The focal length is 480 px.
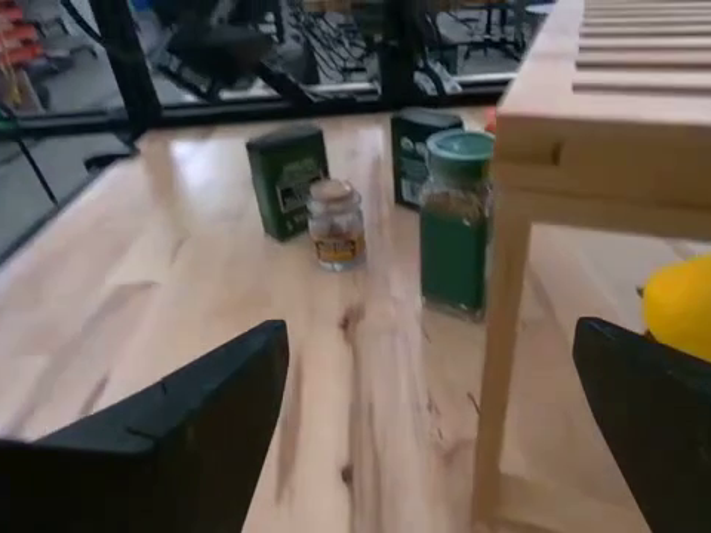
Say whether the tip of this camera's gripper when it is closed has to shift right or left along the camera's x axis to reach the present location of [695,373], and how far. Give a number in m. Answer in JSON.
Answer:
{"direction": "right", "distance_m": 0.037}

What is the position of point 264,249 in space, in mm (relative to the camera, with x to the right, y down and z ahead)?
(-73, -14, 394)

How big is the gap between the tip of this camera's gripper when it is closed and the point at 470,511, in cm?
12.8

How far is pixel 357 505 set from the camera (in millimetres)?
207

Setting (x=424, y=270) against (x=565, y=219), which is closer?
(x=565, y=219)

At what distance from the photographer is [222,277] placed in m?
0.365

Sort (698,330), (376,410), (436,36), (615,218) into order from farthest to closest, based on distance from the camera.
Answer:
(436,36) → (376,410) → (698,330) → (615,218)

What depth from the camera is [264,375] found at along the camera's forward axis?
0.302 feet

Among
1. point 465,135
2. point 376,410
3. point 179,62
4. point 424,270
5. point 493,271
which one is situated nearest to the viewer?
point 493,271

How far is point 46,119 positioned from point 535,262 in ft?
2.349

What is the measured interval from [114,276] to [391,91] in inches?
17.66

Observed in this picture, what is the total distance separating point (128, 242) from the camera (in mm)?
425

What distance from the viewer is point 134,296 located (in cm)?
35.3

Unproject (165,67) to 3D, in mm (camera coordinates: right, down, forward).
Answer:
(-144, -152, 374)

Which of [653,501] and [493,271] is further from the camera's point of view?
[493,271]

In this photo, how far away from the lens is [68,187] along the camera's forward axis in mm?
549

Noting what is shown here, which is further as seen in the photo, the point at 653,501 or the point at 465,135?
the point at 465,135

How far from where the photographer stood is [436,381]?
0.261m

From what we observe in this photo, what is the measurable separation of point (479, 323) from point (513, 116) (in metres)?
0.209

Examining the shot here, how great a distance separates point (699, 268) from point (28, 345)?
1.235 ft

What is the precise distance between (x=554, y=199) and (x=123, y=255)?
1.243 ft

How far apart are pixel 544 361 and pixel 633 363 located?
0.643ft

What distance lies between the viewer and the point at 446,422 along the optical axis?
0.238 metres

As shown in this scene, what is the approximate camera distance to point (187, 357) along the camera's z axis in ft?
0.970

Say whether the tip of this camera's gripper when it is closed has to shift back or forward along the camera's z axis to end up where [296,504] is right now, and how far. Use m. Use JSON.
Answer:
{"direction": "forward", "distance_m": 0.103}

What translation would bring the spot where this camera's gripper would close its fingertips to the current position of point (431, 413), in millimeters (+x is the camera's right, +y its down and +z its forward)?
(22, 57, 135)

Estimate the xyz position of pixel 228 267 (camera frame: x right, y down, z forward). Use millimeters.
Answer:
(-96, 1, 377)
